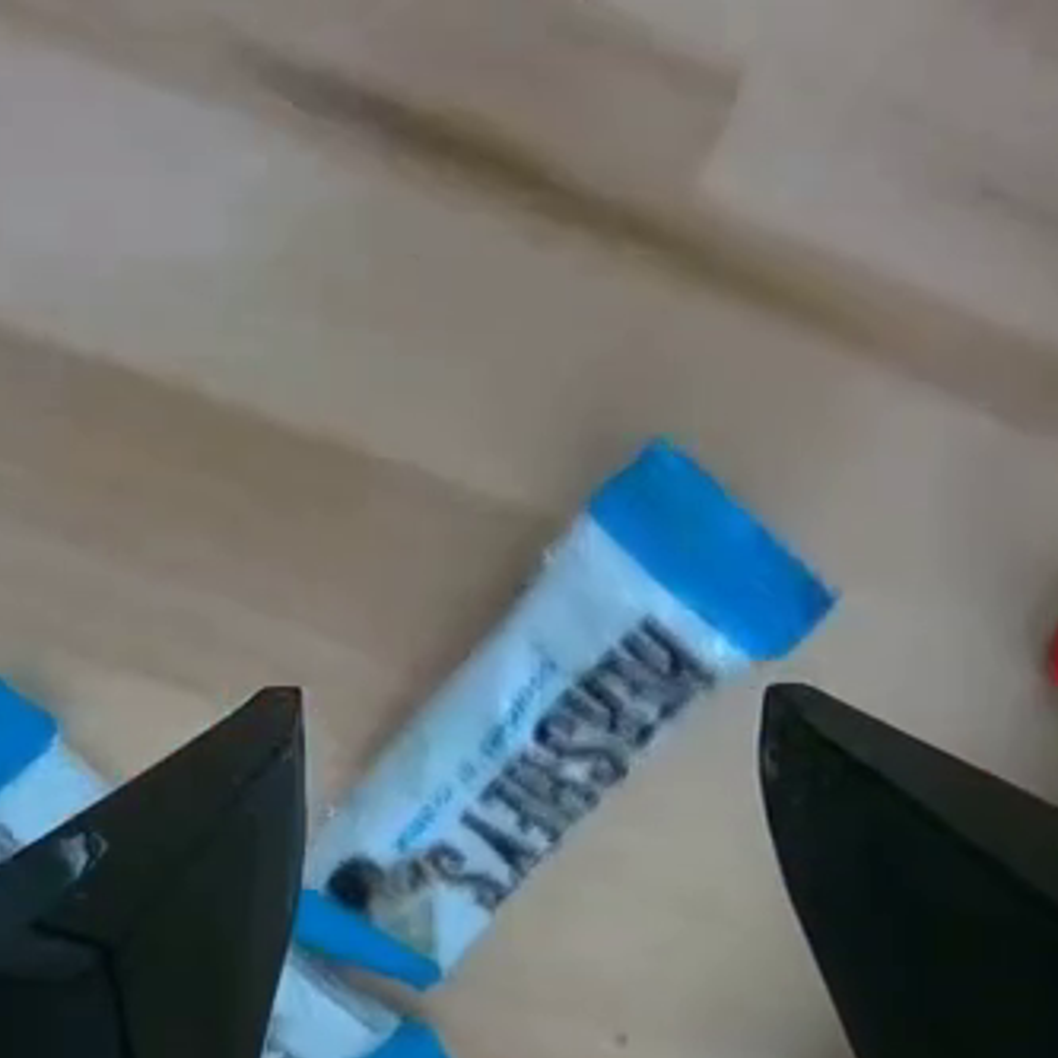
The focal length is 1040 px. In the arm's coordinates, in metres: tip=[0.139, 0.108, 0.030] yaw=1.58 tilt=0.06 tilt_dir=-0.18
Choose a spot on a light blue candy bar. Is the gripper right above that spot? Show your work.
Light blue candy bar: at (548, 748)
Spot straight below the gripper: (549, 619)
Gap right in the image ≈ 0.001 m
Gap up in the image ≈ -0.019 m
Image right, in the arm's axes = (cos(yaw), sin(yaw)) = (cos(1.58), sin(1.58)) = (-0.009, 1.000)
Image up, in the arm's axes = (-sin(yaw), cos(yaw)) = (-1.000, -0.009)
Move = gap right * image right + gap up * image up = 0.001 * (-0.009, 1.000) + (-0.019) * (-1.000, -0.009) = (0.019, 0.001) m
Goal = tip + move = (0.139, 0.108) + (0.019, 0.001) = (0.158, 0.109) m
Distance to move = sqrt(0.019^2 + 0.001^2) = 0.019 m
Lined up (within 0.02 m)? 0.019 < 0.02, so yes
